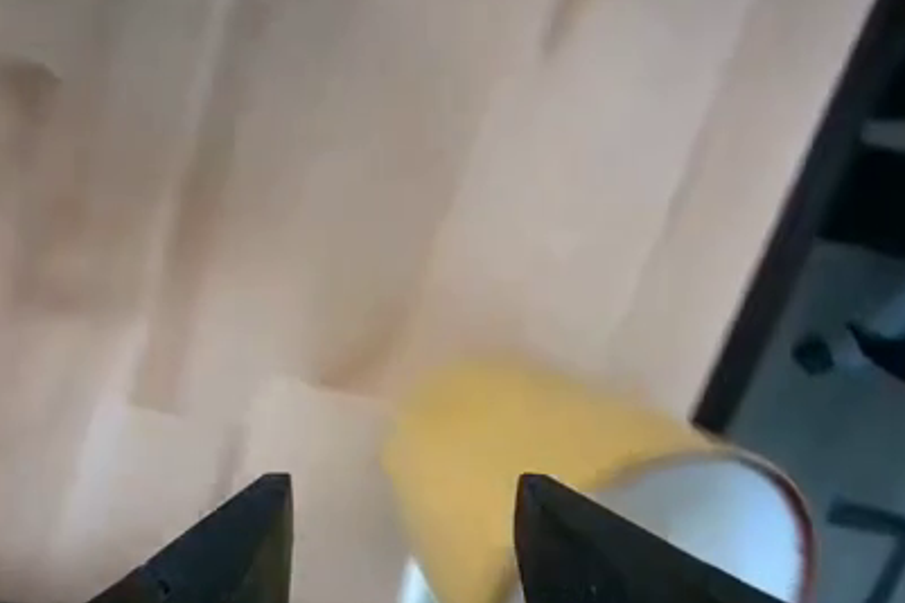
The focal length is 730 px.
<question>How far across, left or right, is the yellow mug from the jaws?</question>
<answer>Right: 42 mm.</answer>
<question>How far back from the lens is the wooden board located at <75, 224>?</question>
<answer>About 227 mm.</answer>
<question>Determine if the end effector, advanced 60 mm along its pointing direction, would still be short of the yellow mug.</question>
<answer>Yes.</answer>
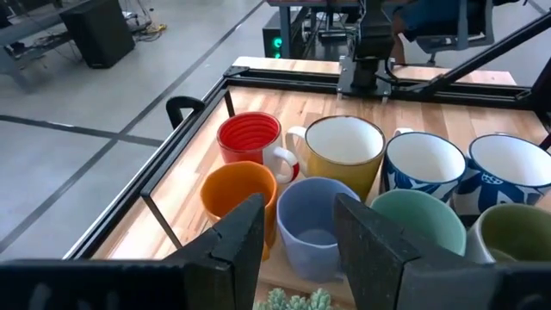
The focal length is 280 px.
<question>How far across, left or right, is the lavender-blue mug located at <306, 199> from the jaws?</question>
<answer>Right: 23 mm.</answer>
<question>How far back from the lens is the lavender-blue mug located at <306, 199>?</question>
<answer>About 320 mm.</answer>
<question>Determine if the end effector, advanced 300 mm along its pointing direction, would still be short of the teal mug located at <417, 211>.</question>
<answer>No.</answer>
